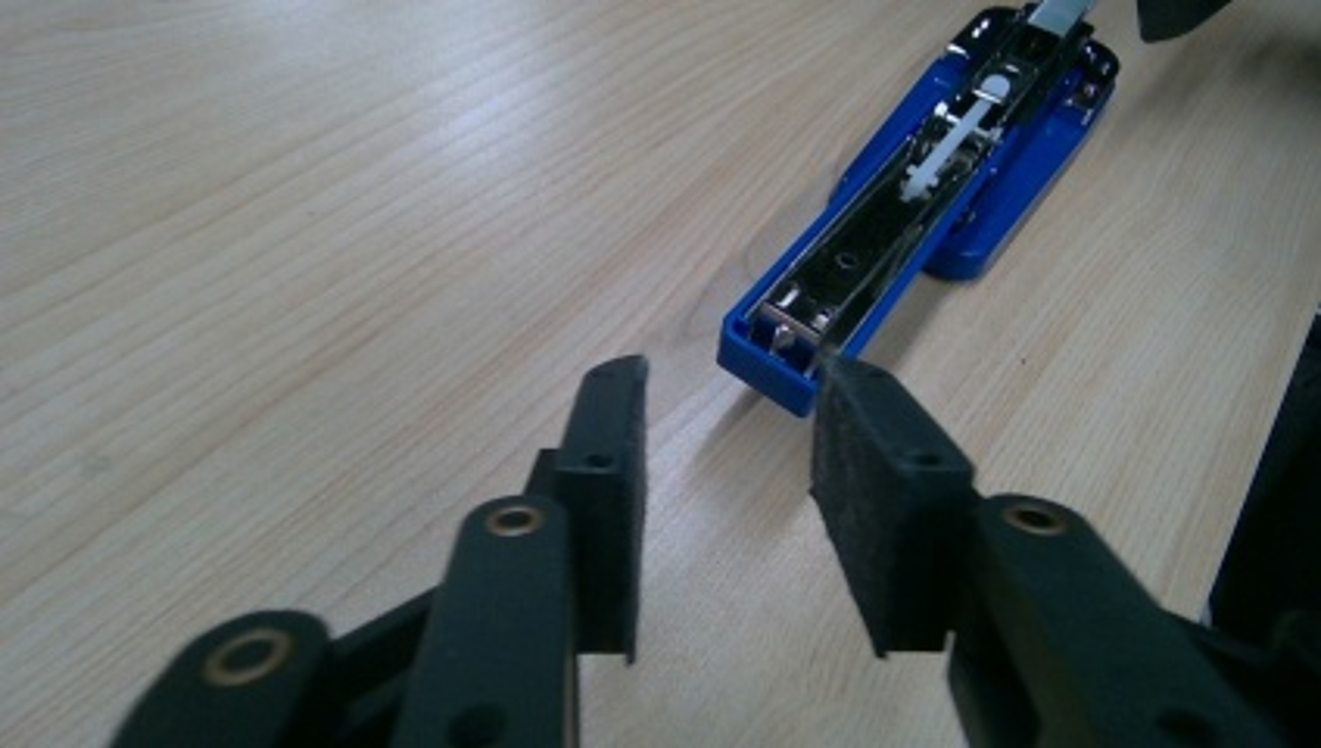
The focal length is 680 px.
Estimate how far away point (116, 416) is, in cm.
14.9
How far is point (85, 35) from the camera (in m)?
0.23
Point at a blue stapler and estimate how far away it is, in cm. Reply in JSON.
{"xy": [954, 166], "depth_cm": 17.0}
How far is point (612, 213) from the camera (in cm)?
19.7
